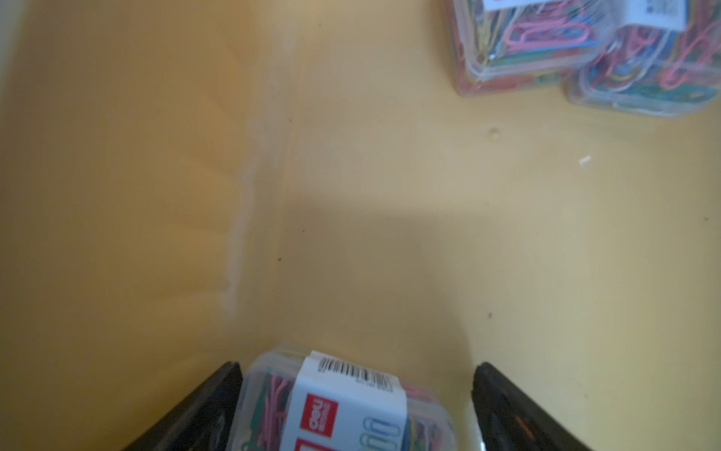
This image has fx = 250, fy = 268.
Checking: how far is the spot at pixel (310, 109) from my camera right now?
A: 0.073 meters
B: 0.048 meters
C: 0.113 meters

C

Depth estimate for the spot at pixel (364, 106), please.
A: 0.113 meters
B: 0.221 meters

A

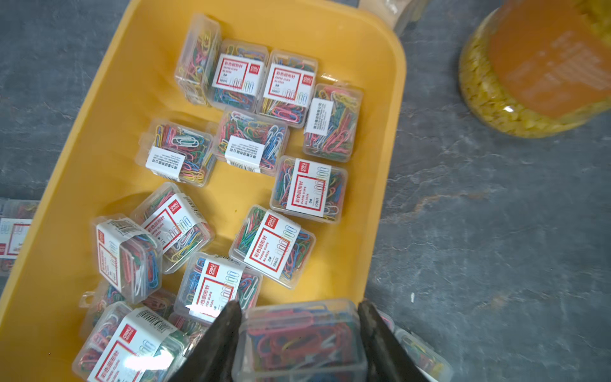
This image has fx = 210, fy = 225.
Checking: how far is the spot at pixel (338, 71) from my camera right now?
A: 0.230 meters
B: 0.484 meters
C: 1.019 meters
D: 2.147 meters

A

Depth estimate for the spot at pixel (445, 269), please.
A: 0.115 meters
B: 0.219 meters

B

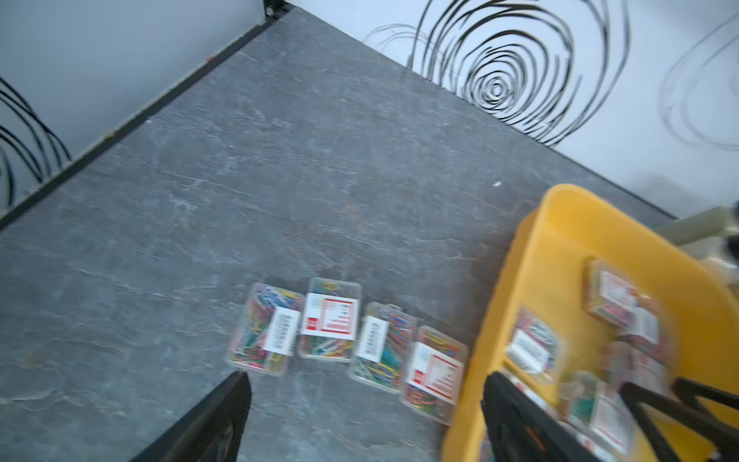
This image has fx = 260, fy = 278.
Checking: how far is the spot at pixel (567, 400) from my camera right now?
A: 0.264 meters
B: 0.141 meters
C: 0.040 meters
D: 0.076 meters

A

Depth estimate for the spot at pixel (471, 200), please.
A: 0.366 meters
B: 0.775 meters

A

